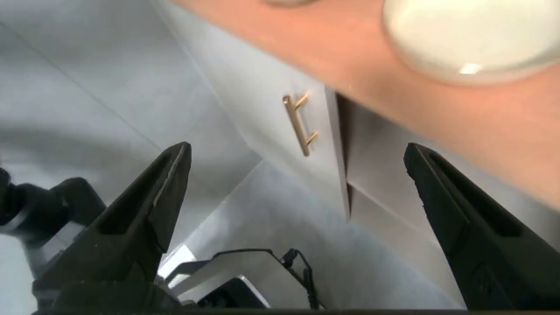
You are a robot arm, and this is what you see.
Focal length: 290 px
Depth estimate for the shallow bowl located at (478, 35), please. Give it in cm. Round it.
Approx. 23 centimeters
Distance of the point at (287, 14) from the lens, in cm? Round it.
Approx. 30 centimeters
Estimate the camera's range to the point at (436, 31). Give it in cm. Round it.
Approx. 24 centimeters
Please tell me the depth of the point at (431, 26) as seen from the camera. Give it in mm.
Approx. 240 millimeters
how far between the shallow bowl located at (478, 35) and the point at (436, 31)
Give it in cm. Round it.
Approx. 3 centimeters
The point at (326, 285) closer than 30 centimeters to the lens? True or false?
False
